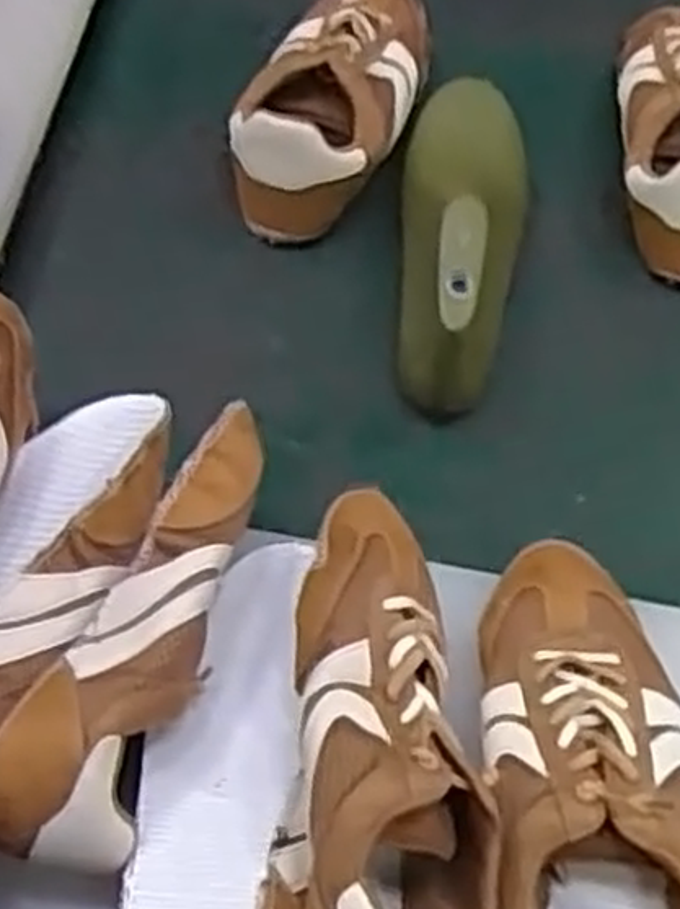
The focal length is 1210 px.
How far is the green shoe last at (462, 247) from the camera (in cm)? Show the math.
Opposite edges: (468, 77), (458, 417)
True size ≈ 21.8 cm
Apparent size = √((468 - 458)² + (417 - 77)²) = 340 px
Depth = focal length × true size / apparent size = 1210 × 21.8 / 340 = 77.6 cm
